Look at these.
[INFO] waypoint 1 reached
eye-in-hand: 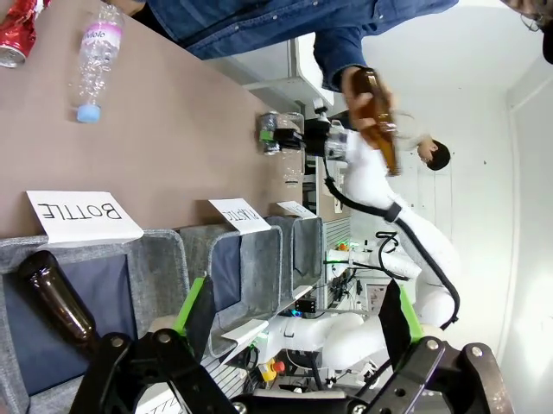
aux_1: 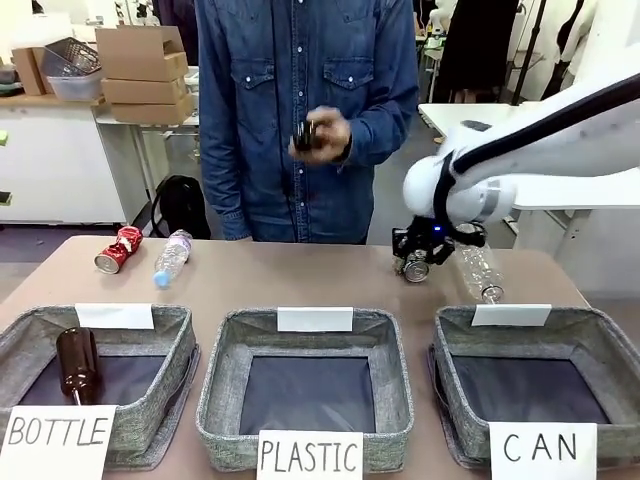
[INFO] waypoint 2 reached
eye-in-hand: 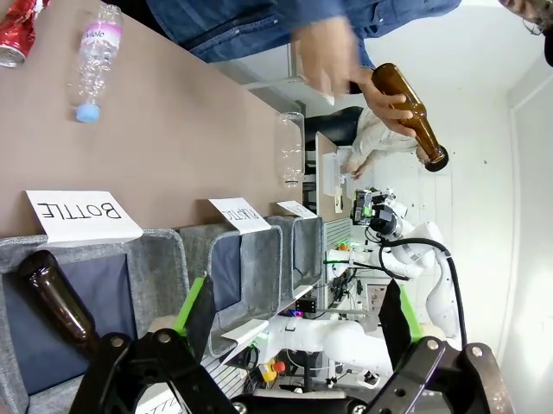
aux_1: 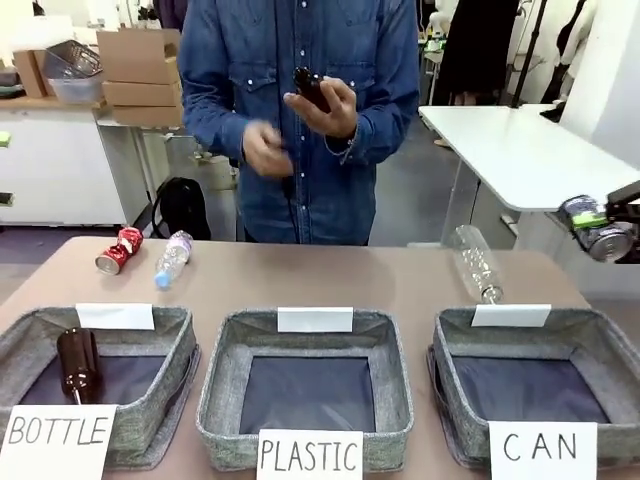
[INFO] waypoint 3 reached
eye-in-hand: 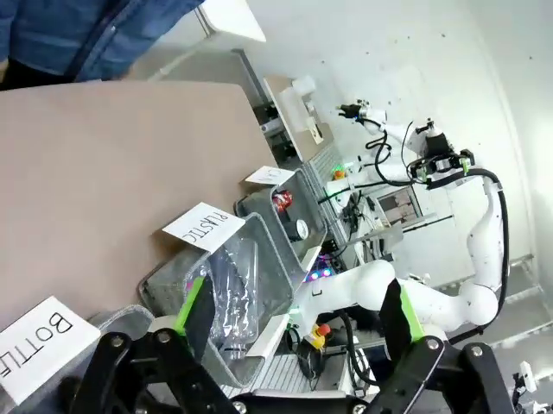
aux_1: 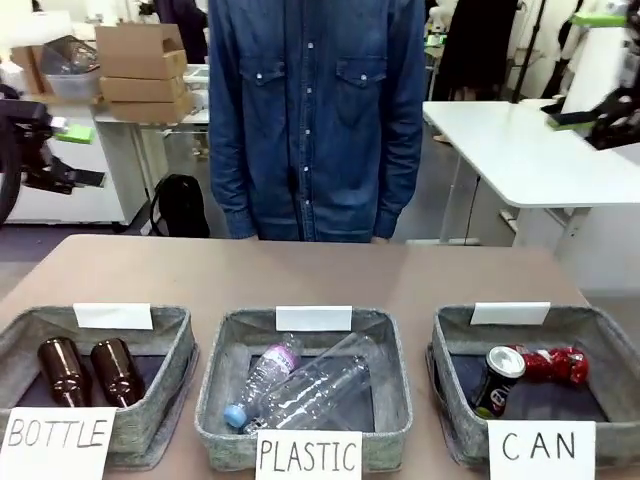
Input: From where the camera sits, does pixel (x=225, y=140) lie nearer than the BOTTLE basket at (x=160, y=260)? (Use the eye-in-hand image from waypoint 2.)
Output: Nope.
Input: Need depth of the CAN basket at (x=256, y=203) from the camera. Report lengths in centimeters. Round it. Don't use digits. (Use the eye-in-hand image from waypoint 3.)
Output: Seventy-three centimetres.
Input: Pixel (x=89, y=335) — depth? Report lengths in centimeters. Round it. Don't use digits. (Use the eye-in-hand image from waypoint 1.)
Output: Thirty-two centimetres.
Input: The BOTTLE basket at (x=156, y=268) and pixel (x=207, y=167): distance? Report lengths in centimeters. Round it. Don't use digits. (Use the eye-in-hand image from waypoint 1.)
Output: Twenty-six centimetres.
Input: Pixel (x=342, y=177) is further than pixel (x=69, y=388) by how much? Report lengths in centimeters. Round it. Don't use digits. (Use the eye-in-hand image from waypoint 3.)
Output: One hundred seventy-eight centimetres.
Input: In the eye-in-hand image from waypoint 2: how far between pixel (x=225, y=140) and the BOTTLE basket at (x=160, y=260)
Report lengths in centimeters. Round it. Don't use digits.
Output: Thirty-four centimetres.
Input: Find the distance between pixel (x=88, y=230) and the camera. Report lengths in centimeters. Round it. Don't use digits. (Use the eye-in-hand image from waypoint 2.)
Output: Thirty centimetres.
